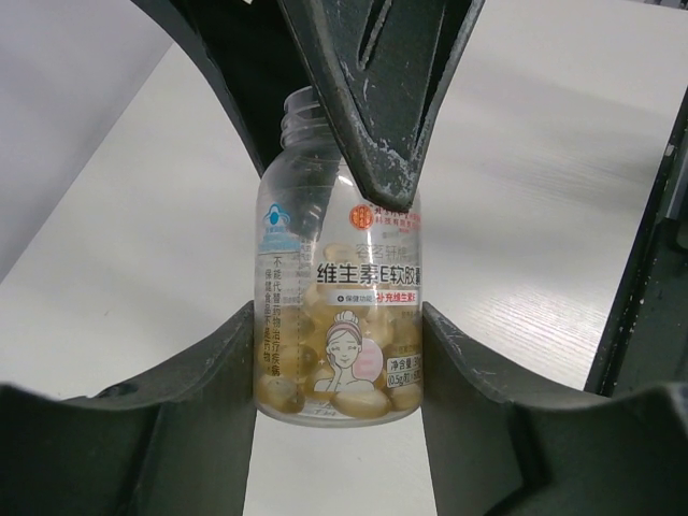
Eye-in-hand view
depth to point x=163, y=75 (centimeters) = 64
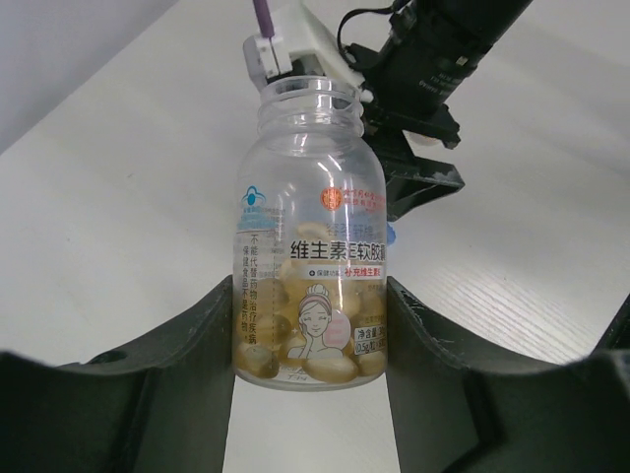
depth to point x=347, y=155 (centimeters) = 12
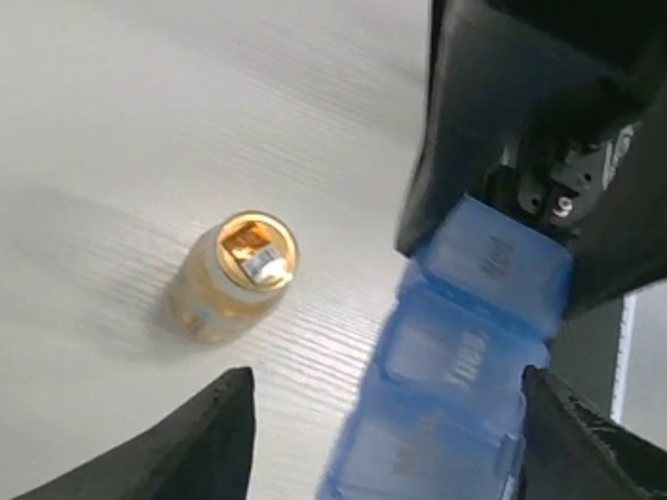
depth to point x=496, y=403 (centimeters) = 17
